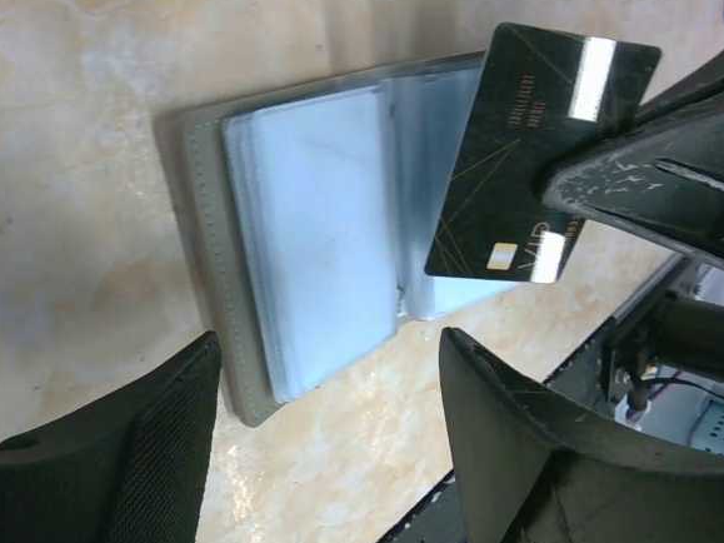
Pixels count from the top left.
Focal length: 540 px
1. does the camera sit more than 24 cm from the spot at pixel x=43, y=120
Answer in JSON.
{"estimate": false}
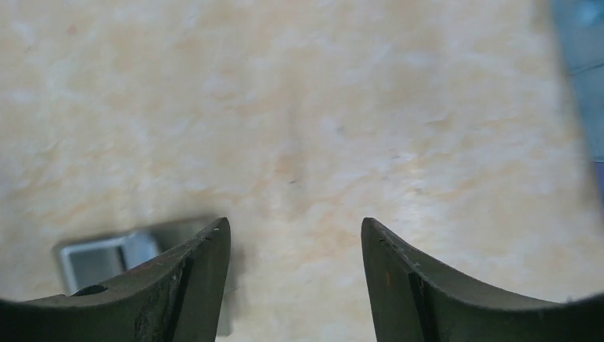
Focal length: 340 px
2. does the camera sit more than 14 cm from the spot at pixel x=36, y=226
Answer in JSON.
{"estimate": true}
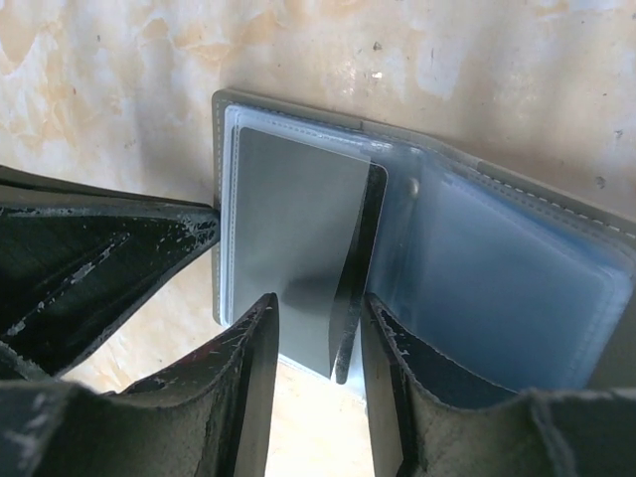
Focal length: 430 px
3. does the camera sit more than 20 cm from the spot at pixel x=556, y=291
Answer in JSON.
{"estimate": false}
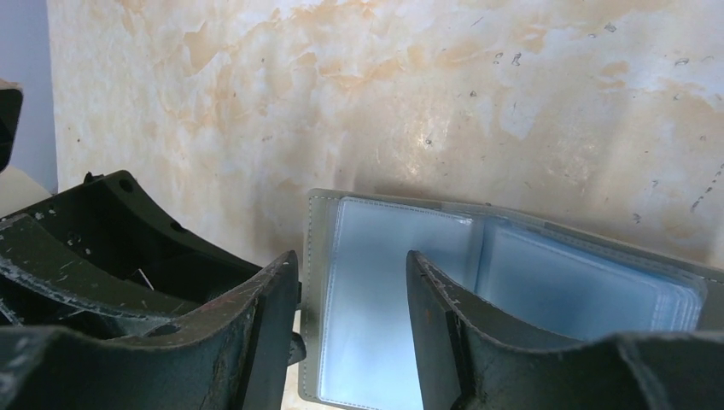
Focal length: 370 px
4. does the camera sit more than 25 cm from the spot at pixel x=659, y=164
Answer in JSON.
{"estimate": false}
